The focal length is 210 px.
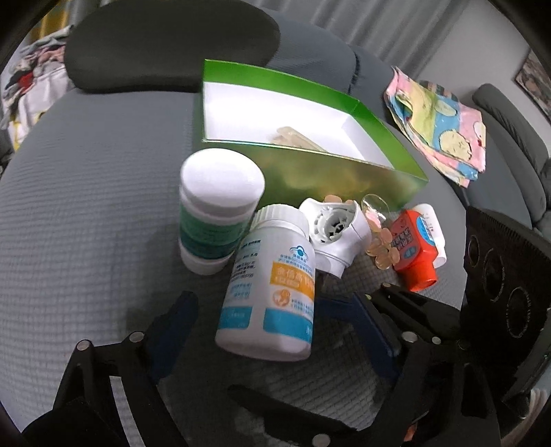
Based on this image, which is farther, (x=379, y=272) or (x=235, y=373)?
(x=379, y=272)

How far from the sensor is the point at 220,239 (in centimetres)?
10.2

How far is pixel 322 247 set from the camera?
150mm

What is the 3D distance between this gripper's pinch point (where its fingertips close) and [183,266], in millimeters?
64

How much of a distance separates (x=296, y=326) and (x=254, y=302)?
0.023 meters

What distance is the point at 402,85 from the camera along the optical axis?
502mm

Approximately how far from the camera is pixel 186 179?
0.081 m

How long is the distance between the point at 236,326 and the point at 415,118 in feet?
2.996

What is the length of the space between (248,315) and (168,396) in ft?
0.260

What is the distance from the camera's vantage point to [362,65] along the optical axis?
466 mm

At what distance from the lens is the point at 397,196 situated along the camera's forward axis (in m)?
0.225

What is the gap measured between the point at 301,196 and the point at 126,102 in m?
0.282

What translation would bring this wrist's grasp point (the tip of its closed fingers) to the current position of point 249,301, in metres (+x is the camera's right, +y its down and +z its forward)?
(-0.011, -0.003, -0.035)

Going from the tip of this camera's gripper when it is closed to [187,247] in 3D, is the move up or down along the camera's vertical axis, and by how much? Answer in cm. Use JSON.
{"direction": "up", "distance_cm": 2.7}

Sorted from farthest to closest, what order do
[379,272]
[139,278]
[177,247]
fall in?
[379,272] → [177,247] → [139,278]

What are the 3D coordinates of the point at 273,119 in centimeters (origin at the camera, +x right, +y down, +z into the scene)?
(0.0, -16.8, 27.8)

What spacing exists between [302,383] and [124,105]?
0.372 m

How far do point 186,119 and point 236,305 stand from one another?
0.776ft

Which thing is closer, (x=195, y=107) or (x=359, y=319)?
(x=359, y=319)

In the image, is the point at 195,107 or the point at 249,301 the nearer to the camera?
the point at 249,301

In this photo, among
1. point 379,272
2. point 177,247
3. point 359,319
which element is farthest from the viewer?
point 379,272

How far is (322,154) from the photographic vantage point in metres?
0.138

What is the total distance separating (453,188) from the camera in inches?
24.83

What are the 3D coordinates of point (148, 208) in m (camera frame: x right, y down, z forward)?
(-0.099, -0.020, 0.147)

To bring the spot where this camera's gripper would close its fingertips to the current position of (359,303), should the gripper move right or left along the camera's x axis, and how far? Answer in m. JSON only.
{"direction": "right", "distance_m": 0.044}

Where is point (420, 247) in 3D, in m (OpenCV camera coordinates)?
(0.146, 0.013, 0.175)

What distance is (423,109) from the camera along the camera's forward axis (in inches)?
24.06
